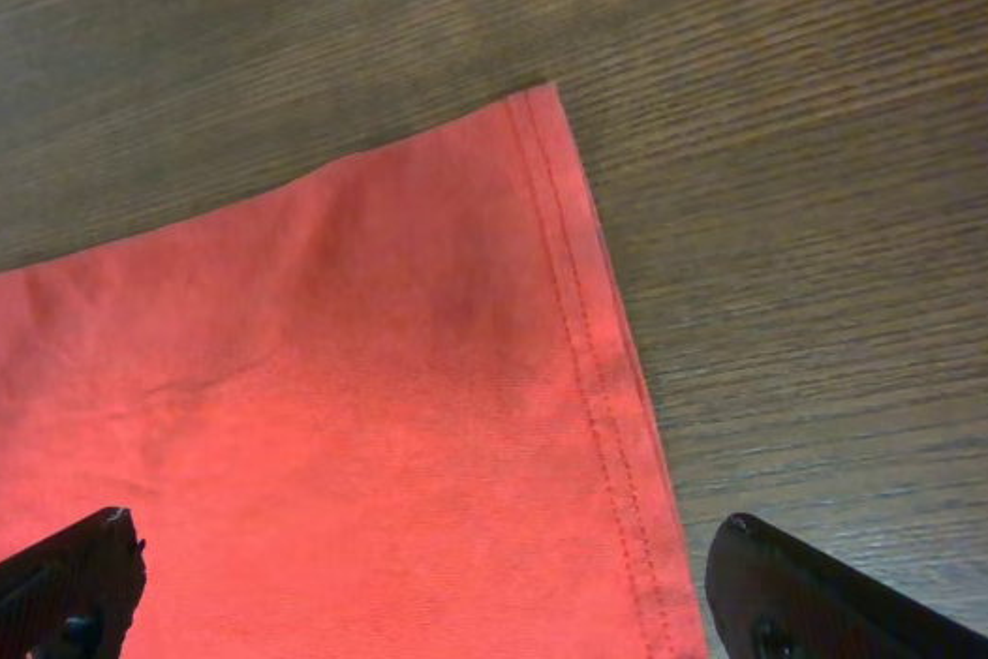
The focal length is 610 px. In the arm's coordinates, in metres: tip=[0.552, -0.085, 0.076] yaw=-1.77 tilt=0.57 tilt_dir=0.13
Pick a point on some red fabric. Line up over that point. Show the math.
Red fabric: pixel (320, 374)
Where the gripper would land: (483, 469)
Offset right in the image: about -0.050 m
Offset up in the image: about 0.028 m
Image right, in the arm's axes = (cos(yaw), sin(yaw)) = (cos(-1.77), sin(-1.77)) = (-0.198, -0.980)
Image up, in the arm's axes = (-sin(yaw), cos(yaw)) = (0.980, -0.198)
Move = offset right * image right + offset up * image up = -0.050 * (-0.198, -0.980) + 0.028 * (0.980, -0.198) = (0.037, 0.043) m
New position = tip + move = (0.552, -0.085) + (0.037, 0.043) = (0.589, -0.042) m
Distance to move = sqrt(0.037^2 + 0.043^2) = 0.057 m
Lined up to begin with (within 0.02 m)? 0.057 >= 0.02, so no
